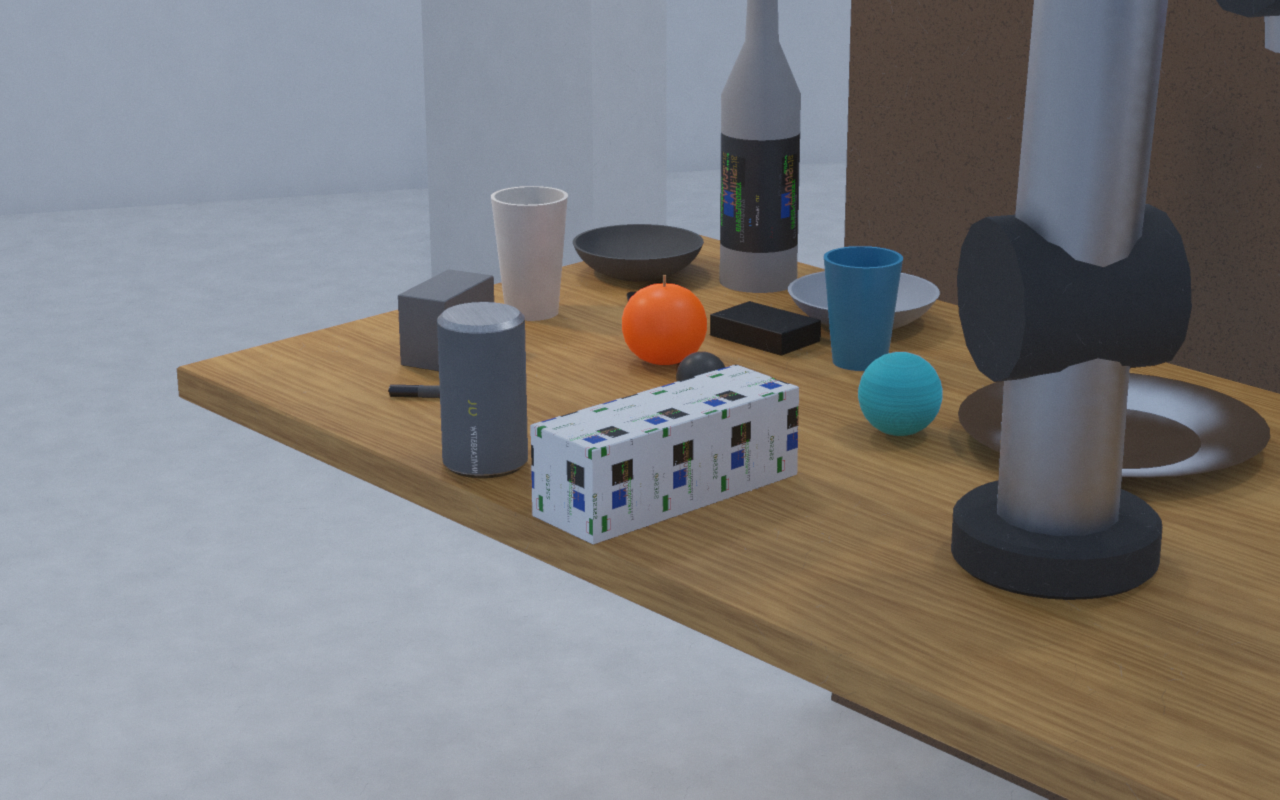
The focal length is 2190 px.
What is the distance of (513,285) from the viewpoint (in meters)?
2.020

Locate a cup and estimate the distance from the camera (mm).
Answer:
(861, 303), 1865 mm

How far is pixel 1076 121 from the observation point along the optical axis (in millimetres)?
1366

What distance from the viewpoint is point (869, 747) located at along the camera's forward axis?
2597 millimetres

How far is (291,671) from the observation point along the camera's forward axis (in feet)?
9.152

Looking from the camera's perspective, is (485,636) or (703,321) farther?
(485,636)

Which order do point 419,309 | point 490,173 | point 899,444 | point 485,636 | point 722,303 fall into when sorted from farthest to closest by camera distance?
point 490,173, point 485,636, point 722,303, point 419,309, point 899,444

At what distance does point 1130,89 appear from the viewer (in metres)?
1.358

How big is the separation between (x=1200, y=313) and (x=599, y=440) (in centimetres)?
87.6

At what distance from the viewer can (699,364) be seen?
70.68 inches

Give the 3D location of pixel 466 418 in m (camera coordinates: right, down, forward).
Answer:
(-0.130, 0.014, 1.643)

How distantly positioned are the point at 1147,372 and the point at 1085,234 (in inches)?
20.60

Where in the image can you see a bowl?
[638, 250]

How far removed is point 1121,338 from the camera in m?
1.415

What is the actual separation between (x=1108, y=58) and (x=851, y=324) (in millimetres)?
559

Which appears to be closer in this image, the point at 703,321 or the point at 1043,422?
the point at 1043,422

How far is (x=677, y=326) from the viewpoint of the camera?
1.872 m

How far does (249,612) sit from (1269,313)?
1458 millimetres

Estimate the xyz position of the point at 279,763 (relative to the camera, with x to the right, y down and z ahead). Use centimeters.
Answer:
(-42.3, 42.6, 256.7)
